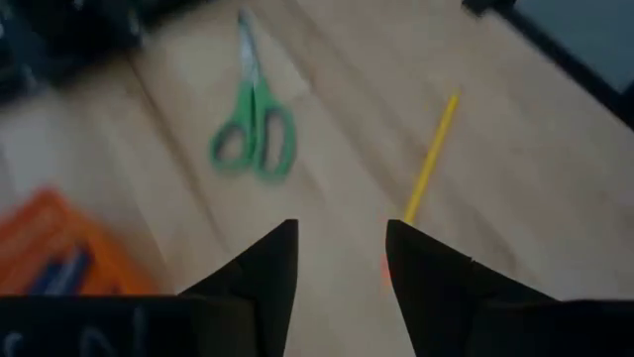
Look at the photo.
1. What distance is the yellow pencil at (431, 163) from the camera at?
0.262 m, roughly.
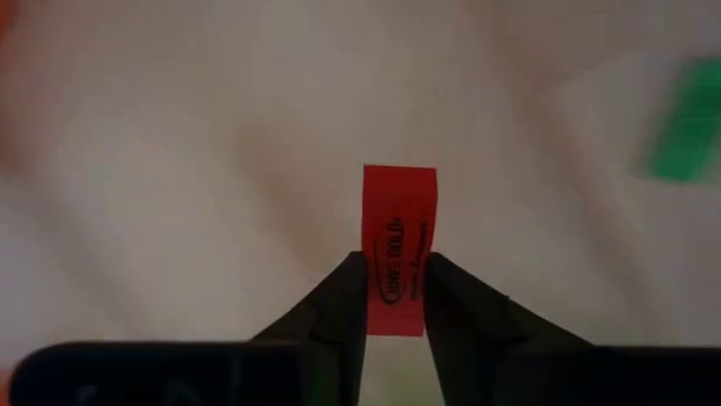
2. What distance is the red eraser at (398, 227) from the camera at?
0.095 m, roughly.
